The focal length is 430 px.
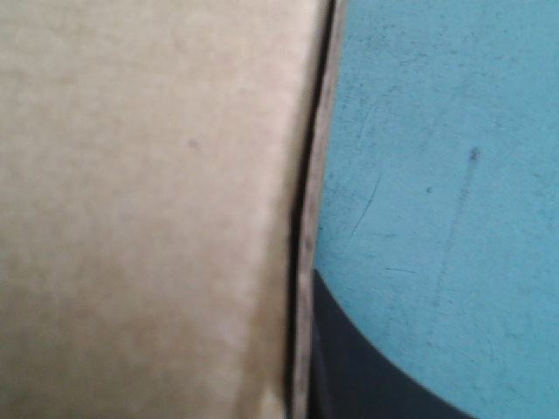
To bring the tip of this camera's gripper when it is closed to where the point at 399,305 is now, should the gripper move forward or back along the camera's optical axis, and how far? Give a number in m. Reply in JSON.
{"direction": "forward", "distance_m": 0.141}

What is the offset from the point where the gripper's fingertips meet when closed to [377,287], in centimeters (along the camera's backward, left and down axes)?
(-14.4, -6.0, 2.9)

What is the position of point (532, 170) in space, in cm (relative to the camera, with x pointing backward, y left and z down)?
(-27.8, -16.2, -1.2)

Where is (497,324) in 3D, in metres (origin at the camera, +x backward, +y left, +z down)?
(-0.257, -0.129, 0.080)

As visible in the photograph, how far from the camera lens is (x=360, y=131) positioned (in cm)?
29.3

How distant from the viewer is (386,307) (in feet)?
0.865

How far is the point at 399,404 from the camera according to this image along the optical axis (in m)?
0.062

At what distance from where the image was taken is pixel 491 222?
0.272 m

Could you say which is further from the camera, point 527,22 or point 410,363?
point 527,22

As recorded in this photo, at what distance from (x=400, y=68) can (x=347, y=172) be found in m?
0.085

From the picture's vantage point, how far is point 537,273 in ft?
0.862

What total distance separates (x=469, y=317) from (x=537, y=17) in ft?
0.700

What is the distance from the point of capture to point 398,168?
0.933ft

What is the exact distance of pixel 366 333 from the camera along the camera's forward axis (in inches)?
10.24

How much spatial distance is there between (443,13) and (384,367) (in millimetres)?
300

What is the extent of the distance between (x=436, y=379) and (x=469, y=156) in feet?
0.456

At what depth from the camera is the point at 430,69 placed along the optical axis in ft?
0.987

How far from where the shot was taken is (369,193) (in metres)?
0.282

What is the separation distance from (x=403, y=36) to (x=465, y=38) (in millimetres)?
42

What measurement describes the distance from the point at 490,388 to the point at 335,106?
0.196 metres

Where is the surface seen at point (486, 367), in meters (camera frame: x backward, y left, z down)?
(-0.252, -0.120, 0.104)

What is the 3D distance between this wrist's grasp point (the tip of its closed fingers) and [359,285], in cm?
15.6

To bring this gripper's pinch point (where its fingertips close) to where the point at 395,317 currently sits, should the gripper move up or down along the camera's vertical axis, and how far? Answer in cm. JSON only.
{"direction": "down", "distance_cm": 4.5}
